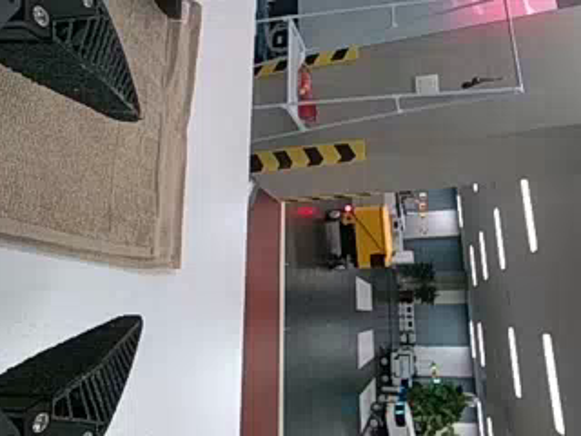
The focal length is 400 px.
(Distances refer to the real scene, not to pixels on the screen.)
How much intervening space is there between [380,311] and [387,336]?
4.889 ft

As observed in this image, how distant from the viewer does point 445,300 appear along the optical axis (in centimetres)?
1292.0

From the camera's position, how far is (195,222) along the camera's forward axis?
46.2 centimetres

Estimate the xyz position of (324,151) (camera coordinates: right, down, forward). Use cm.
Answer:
(19.4, -38.3, 227.9)

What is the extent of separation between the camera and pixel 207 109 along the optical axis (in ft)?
1.666

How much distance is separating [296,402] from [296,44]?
2.764 meters

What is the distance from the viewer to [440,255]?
517.40 inches

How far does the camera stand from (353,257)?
15.705ft

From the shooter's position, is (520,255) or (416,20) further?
(520,255)

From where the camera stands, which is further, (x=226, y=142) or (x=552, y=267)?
(x=552, y=267)

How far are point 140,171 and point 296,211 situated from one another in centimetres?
337.3

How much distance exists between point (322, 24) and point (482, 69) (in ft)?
3.188

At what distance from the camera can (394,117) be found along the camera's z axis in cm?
216.5

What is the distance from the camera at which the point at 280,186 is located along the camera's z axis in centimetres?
274.1

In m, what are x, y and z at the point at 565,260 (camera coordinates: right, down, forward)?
(3.203, 0.497, 4.509)

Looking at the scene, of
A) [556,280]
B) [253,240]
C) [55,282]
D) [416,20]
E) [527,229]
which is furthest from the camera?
[527,229]

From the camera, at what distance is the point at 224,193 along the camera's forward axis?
53.6cm

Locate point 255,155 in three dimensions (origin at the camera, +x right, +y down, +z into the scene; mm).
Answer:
(-215, -382, 2405)

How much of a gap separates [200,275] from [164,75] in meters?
0.225

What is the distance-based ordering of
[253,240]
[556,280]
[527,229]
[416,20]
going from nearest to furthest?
1. [416,20]
2. [253,240]
3. [556,280]
4. [527,229]

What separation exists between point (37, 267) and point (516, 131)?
7.152 ft

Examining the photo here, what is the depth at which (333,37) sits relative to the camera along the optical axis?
7.848 ft

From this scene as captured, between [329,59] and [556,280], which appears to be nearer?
[329,59]
